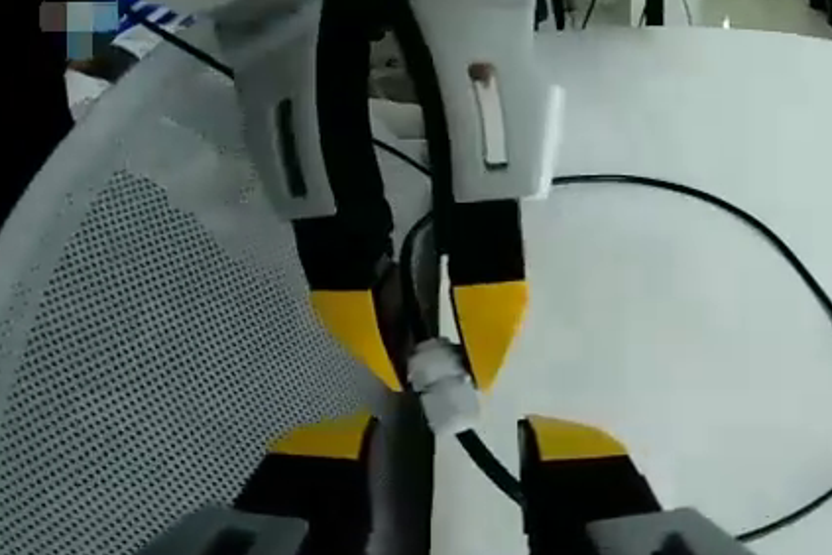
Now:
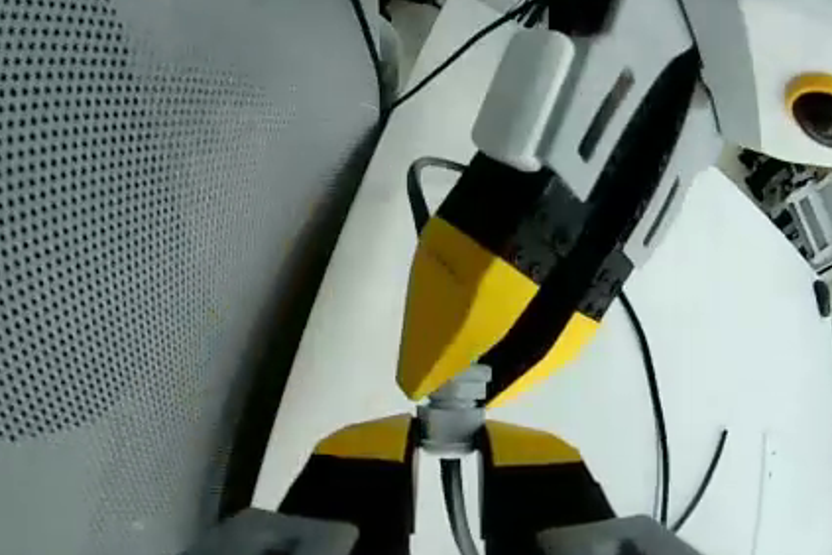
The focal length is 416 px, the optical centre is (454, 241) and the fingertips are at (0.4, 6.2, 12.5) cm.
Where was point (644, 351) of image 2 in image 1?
[780, 246]
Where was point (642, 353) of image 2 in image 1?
[779, 249]
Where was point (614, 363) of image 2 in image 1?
[751, 273]
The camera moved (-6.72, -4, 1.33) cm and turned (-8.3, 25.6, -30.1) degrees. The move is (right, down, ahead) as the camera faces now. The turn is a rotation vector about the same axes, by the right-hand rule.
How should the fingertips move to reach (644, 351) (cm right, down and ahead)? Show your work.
Same point in image 1: (780, 246)
Lens distortion: too large to triangulate
Depth by eye: about 33.5 cm
Right of the camera: about 16.9 cm
Down from the camera: about 9.8 cm
From the fingertips = (right, down, depth) - fingertips = (16.9, 9.8, 33.5) - (0.4, 6.2, 12.5) = (16.5, 3.6, 21.0) cm
Would the fingertips close on that exact spot? no
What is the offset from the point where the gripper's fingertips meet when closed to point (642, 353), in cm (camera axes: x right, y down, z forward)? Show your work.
Same point in image 1: (779, 249)
Lens distortion: too large to triangulate
Depth by eye: about 33.4 cm
Right of the camera: about 16.7 cm
Down from the camera: about 9.9 cm
From the fingertips = (right, down, depth) - fingertips = (16.7, 9.9, 33.4) - (0.4, 6.2, 12.5) = (16.3, 3.7, 20.9) cm
Would the fingertips close on that exact spot? no
